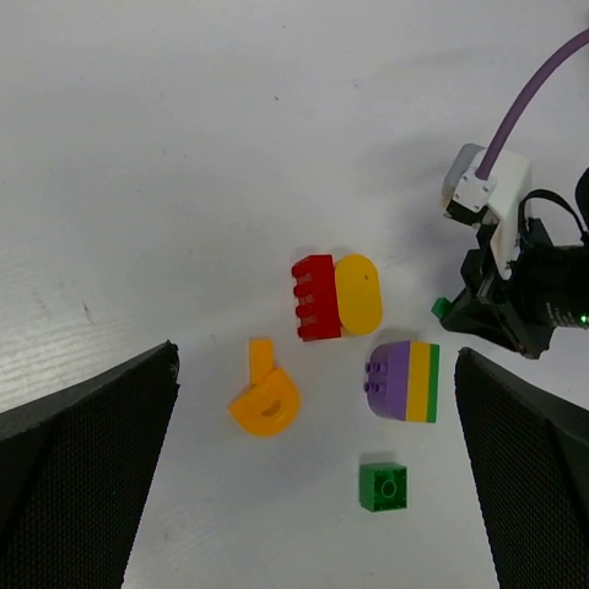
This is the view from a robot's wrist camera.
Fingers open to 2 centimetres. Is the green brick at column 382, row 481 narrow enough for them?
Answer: Nope.
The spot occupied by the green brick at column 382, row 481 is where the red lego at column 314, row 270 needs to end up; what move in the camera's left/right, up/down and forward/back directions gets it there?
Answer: Right: 5.2 centimetres / down: 16.3 centimetres / forward: 1.2 centimetres.
